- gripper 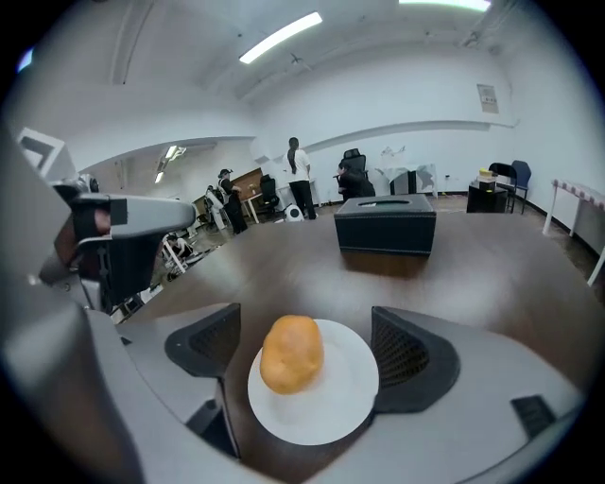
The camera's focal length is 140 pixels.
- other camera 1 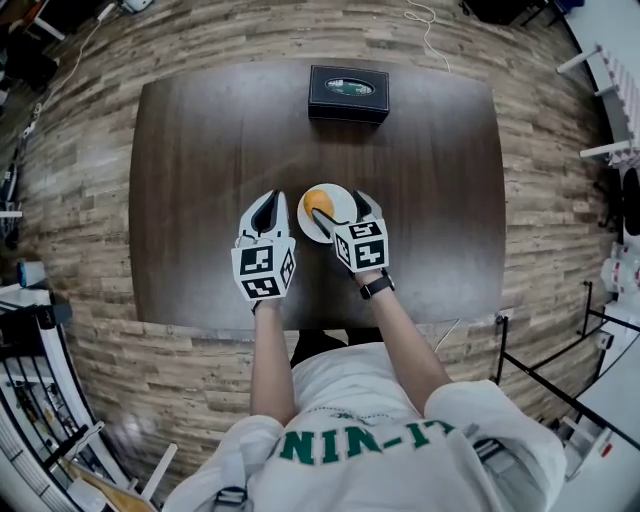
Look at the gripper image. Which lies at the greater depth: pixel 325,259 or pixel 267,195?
It's pixel 267,195.

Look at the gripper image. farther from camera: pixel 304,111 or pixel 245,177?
My answer is pixel 245,177.

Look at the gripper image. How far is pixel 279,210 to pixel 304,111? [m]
2.66 m or so.

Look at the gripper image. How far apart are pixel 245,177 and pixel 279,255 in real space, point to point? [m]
Best guess: 4.67 m.

